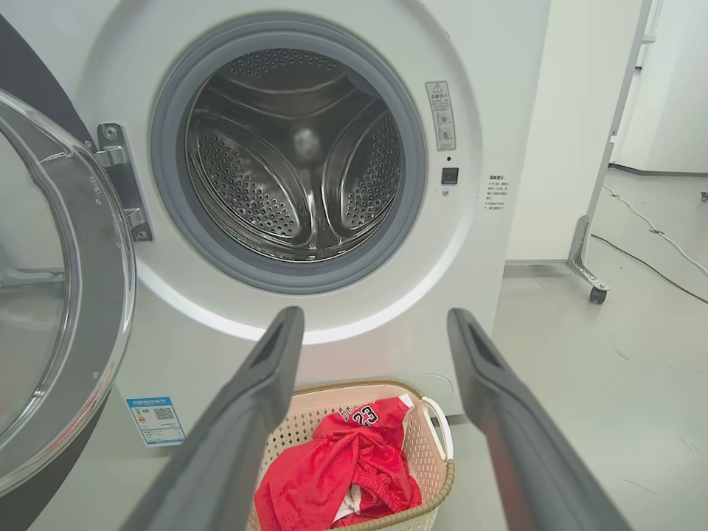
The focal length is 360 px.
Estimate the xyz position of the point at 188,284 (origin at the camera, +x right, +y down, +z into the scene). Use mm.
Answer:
(-221, 27, 497)

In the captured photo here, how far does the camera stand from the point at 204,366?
0.529 meters

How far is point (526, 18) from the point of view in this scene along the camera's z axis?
1.242 ft

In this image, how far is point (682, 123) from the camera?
103.69 inches

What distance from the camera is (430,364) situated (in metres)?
0.569

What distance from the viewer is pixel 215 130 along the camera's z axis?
769 mm

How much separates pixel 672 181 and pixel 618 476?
3229 mm

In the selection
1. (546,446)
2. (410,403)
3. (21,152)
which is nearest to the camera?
(546,446)

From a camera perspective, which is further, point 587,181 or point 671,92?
point 671,92

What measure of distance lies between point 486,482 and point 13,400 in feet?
1.937

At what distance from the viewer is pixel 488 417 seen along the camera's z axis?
70 millimetres

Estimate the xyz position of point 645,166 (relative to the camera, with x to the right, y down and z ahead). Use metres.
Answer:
(2.412, -0.829, 2.752)

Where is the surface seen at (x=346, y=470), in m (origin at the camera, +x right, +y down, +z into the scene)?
(-0.010, 0.277, 0.468)

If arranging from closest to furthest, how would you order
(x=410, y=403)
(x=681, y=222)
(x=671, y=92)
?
(x=410, y=403) < (x=681, y=222) < (x=671, y=92)

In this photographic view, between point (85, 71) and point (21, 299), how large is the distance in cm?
24.3

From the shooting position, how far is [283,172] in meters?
0.802

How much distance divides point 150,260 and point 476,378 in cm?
49.7

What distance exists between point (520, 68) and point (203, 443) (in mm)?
475

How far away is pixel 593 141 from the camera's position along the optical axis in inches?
38.37

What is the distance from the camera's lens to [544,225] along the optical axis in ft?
3.592

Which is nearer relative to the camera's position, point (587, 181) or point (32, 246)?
point (32, 246)

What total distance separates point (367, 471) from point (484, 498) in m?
0.201

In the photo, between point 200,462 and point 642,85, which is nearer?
point 200,462
